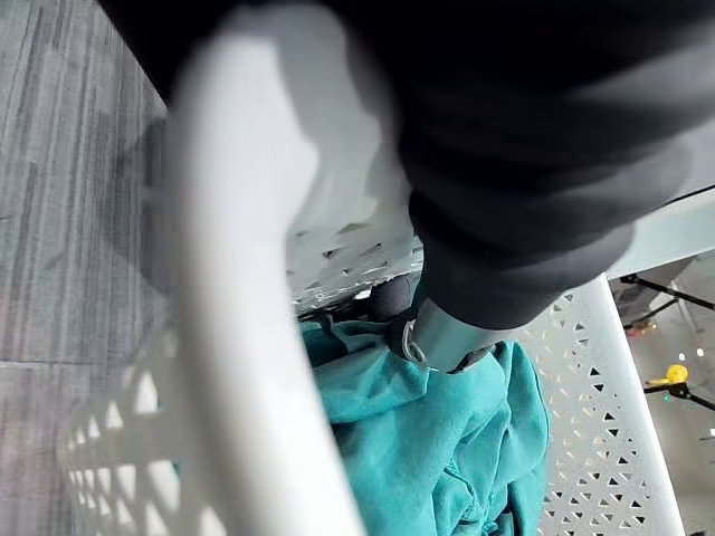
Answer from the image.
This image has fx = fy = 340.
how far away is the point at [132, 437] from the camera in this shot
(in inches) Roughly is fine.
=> 6 in
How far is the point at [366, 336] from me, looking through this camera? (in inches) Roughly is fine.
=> 5 in
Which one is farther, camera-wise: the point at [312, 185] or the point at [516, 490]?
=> the point at [516, 490]
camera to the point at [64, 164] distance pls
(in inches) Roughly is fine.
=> 25 in
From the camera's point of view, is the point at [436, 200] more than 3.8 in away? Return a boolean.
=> false
